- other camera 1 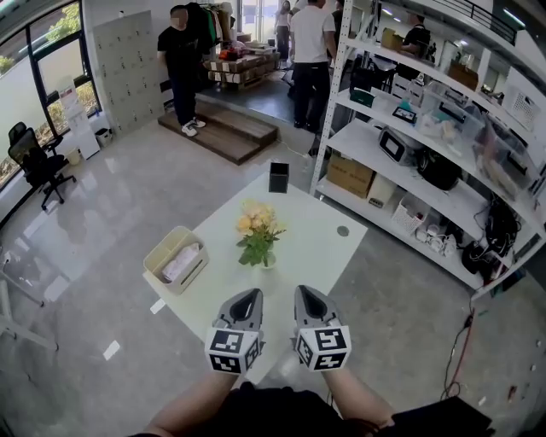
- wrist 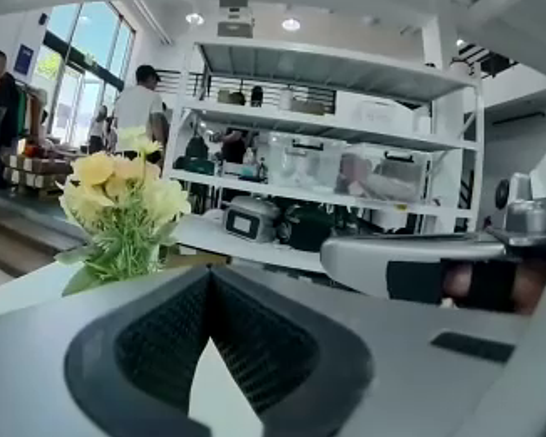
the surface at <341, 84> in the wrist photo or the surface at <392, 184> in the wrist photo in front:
the surface at <392, 184> in the wrist photo
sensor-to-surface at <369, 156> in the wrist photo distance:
1.32 metres
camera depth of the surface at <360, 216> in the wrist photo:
5.02 metres
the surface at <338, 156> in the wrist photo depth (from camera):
1.32 metres
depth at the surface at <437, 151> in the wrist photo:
1.88 metres
